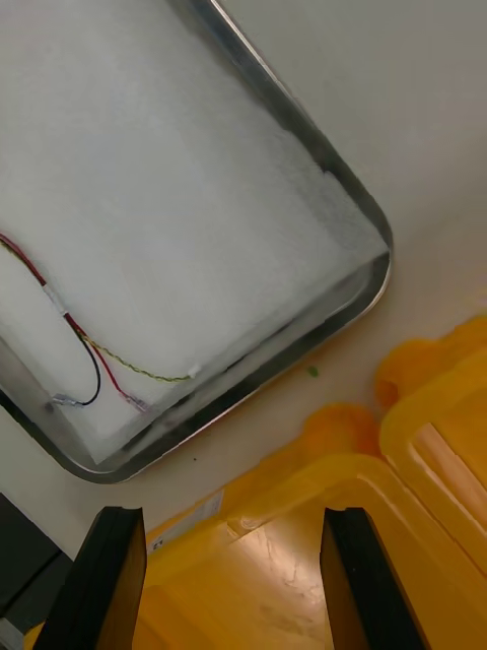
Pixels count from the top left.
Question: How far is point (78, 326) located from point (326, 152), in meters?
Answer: 0.188 meters.

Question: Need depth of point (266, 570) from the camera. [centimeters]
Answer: 30.7 centimeters.

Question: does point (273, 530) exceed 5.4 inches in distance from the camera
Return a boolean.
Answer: True

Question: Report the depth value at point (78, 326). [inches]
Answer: 10.5 inches.

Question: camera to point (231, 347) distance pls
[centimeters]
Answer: 25.1 centimeters.

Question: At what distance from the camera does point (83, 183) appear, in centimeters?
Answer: 23.8 centimeters.

